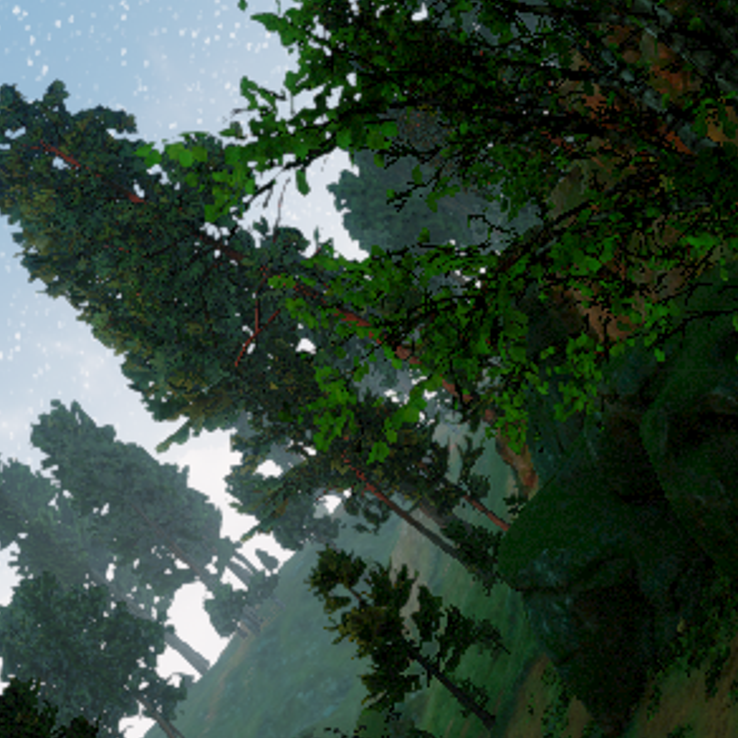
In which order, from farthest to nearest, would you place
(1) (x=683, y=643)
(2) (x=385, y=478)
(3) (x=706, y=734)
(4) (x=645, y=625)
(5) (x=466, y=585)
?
(5) (x=466, y=585), (2) (x=385, y=478), (4) (x=645, y=625), (1) (x=683, y=643), (3) (x=706, y=734)

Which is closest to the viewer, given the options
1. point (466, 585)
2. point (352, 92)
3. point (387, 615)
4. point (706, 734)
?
point (352, 92)

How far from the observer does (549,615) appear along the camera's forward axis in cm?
2422

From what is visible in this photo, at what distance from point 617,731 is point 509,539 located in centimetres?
586

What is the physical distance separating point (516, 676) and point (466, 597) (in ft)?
116

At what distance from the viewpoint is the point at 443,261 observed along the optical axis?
5.08 metres

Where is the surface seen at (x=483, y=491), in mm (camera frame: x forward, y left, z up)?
(69336, -9871, -9576)

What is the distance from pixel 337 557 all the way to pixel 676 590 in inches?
973

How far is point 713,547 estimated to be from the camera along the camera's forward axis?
60.4 ft

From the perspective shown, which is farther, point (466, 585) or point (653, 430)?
point (466, 585)

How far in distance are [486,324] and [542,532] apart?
70.1ft

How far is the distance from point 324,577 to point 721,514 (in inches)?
1100

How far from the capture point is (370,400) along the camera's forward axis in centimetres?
7048

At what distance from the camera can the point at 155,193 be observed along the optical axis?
264 feet

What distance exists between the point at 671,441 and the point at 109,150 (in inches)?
2721

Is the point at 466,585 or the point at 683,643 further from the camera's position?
the point at 466,585

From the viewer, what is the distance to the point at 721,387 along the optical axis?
18.2 meters

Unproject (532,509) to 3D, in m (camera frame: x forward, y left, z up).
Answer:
(27.28, -5.46, -4.37)

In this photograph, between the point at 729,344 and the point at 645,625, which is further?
the point at 645,625

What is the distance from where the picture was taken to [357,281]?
396cm

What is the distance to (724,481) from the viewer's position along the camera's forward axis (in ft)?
57.9

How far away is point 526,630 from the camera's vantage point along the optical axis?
42962 millimetres

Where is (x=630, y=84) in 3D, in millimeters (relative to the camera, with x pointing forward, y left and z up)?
(6106, -2137, 2322)
